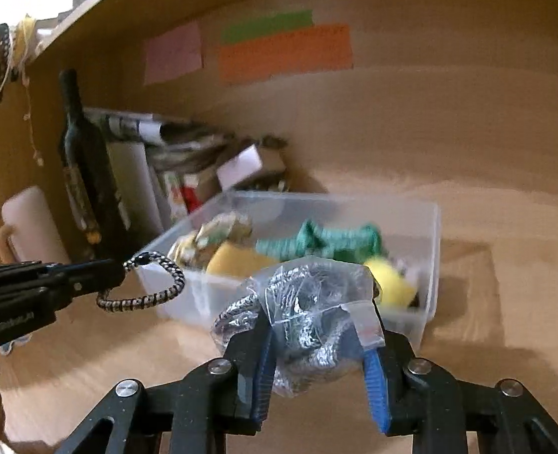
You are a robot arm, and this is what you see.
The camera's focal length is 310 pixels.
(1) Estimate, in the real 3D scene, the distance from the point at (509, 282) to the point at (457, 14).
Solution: About 31.7 centimetres apart.
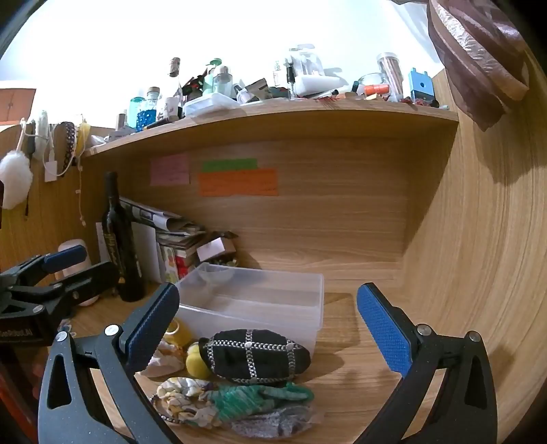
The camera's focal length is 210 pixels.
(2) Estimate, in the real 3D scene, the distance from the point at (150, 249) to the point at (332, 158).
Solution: About 46.9 centimetres apart.
